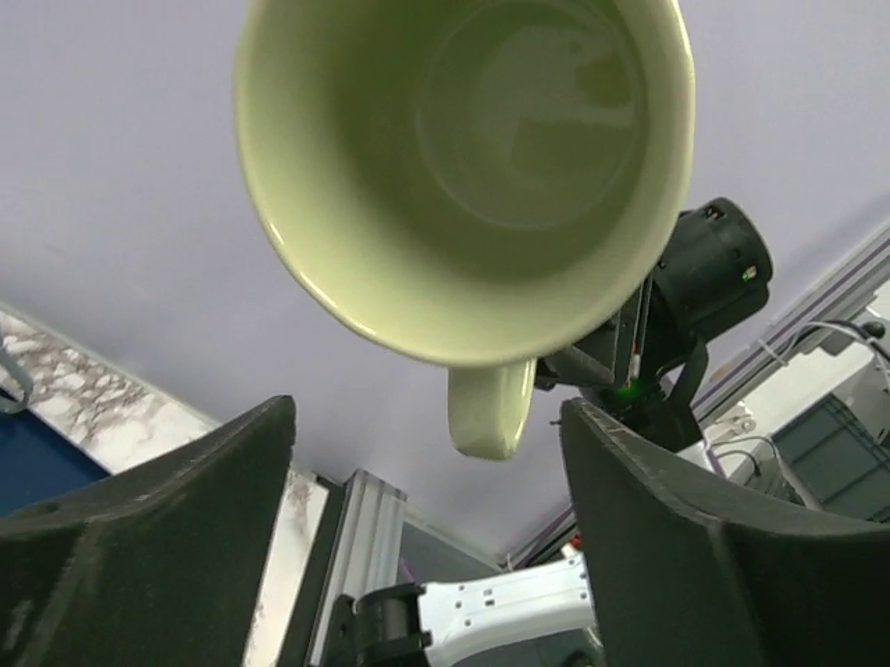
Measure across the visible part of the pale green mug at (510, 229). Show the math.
Physical span ~ 7.8 cm
Opposite edges: (266, 229), (670, 229)
Span in the image = 670 - 266 = 404 px
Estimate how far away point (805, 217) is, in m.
0.619
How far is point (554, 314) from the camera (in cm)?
11.4
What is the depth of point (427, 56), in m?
0.147
